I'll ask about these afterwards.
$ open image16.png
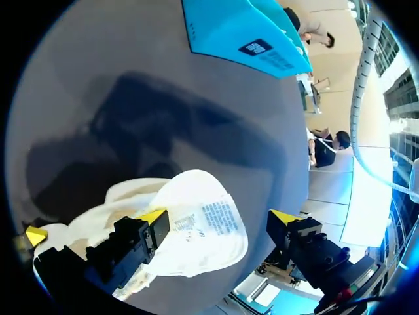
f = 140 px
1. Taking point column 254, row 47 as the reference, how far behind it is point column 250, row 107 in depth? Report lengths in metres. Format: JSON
{"value_m": 0.103}
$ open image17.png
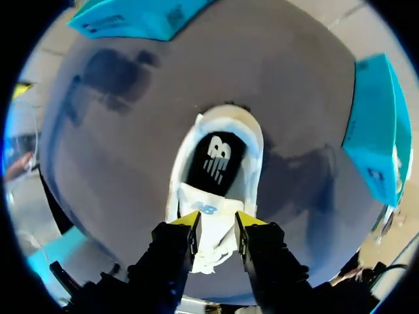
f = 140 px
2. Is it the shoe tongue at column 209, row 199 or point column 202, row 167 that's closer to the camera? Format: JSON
{"value": "shoe tongue at column 209, row 199"}
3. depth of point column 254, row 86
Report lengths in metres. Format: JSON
{"value_m": 0.193}
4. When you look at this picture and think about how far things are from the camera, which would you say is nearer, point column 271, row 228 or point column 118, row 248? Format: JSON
{"value": "point column 271, row 228"}
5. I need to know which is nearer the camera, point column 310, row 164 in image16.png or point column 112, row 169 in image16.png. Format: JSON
{"value": "point column 112, row 169 in image16.png"}
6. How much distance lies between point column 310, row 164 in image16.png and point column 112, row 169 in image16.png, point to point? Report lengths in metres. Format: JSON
{"value_m": 1.690}
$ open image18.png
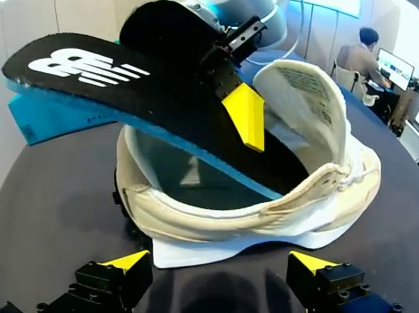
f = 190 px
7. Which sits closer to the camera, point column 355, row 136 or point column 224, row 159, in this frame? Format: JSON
{"value": "point column 224, row 159"}
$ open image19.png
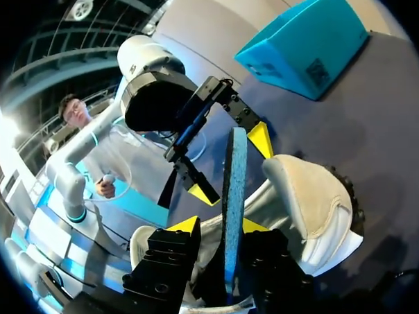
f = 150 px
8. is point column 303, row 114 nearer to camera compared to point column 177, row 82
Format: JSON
{"value": false}
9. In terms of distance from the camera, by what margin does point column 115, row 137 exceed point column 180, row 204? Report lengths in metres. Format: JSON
{"value_m": 0.202}
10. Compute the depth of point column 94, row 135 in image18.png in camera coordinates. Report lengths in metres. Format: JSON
{"value_m": 0.319}
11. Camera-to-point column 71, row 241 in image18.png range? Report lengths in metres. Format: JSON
{"value_m": 0.167}
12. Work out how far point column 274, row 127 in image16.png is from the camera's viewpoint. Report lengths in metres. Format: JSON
{"value_m": 0.376}
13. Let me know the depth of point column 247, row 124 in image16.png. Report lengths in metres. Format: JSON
{"value_m": 0.291}
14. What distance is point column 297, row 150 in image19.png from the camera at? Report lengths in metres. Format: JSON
{"value_m": 0.199}
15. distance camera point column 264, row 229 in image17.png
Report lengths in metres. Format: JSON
{"value_m": 0.080}
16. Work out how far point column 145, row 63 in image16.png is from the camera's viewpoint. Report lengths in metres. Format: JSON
{"value_m": 0.142}
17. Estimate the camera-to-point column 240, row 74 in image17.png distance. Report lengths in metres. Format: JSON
{"value_m": 0.189}
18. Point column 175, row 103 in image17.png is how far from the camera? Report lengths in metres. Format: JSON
{"value_m": 0.197}
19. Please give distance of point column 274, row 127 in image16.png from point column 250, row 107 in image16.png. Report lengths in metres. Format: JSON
{"value_m": 0.124}
